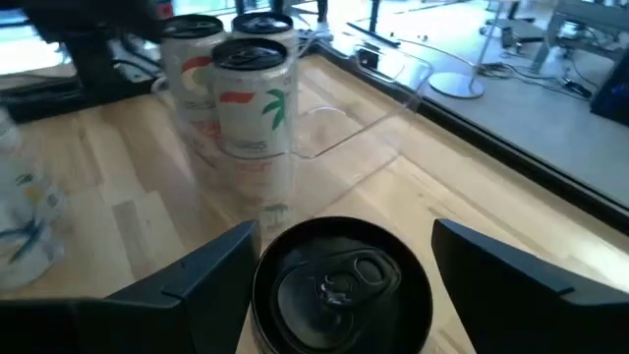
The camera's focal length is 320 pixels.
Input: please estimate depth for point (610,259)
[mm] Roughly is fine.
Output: It's 294 millimetres away.
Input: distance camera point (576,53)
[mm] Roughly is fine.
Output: Looks like 2696 millimetres.
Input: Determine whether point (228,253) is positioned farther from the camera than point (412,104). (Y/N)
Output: N
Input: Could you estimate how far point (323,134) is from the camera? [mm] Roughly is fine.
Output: Its depth is about 424 millimetres.
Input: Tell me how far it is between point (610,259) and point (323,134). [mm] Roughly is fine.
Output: It's about 324 millimetres.
